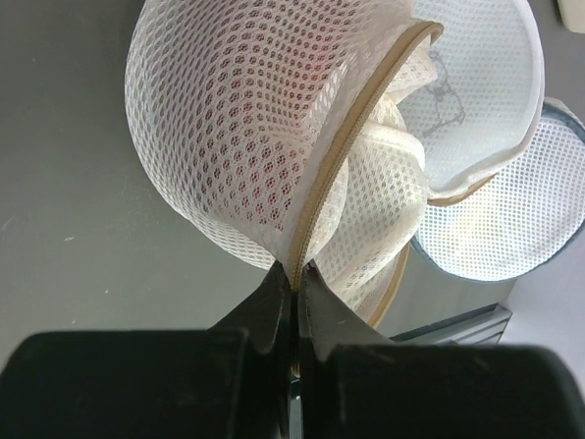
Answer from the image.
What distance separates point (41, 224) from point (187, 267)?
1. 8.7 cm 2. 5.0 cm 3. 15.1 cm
1
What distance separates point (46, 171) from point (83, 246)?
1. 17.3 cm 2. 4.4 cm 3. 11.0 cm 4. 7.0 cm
2
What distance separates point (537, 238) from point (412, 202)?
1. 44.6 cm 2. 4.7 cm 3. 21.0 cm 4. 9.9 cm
3
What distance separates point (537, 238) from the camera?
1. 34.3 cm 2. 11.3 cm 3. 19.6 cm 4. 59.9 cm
1
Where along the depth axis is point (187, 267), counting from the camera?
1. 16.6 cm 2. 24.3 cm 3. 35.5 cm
2
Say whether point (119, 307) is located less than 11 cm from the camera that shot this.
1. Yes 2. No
2
